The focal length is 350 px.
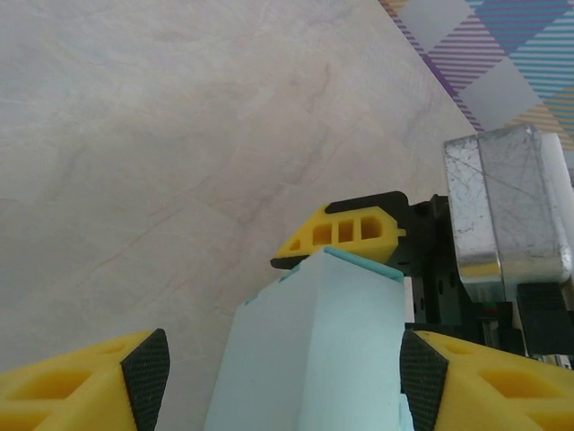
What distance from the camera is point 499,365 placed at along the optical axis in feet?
0.229

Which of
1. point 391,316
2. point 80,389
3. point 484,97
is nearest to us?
point 80,389

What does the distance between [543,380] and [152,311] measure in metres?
0.175

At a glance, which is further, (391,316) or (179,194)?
(179,194)

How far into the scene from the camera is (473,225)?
8.8 cm

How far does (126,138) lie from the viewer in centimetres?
22.5

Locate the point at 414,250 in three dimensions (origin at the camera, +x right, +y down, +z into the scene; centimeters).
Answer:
(5.8, 1.5, 15.4)

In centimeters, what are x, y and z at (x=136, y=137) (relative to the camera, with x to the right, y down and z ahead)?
(-9.5, -5.1, 22.9)

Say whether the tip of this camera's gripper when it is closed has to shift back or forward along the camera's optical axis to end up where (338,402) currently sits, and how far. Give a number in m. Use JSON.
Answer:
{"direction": "forward", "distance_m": 0.018}

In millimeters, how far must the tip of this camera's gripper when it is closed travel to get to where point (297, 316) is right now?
42

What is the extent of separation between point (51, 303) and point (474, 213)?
0.184 meters

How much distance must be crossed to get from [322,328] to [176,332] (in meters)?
0.105

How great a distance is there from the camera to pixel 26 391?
6.3cm

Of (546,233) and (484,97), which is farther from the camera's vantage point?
(484,97)

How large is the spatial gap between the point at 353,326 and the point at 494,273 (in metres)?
0.056

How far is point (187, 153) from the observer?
245 mm

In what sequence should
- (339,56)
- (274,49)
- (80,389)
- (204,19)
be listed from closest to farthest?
(80,389) → (204,19) → (274,49) → (339,56)

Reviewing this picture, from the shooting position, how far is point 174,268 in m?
0.207

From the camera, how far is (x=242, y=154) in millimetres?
271

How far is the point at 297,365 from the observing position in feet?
0.386

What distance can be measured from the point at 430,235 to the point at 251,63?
0.246 metres

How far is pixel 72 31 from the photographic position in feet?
0.774

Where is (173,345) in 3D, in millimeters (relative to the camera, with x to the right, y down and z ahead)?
(-59, 69, 189)

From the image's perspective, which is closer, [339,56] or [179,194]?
[179,194]

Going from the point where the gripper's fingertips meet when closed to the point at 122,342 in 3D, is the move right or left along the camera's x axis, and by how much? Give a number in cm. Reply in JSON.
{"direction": "left", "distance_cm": 3.8}

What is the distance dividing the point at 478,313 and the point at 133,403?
121 millimetres

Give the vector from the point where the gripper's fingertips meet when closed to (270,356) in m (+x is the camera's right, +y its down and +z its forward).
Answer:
(-0.005, 0.021, 0.047)
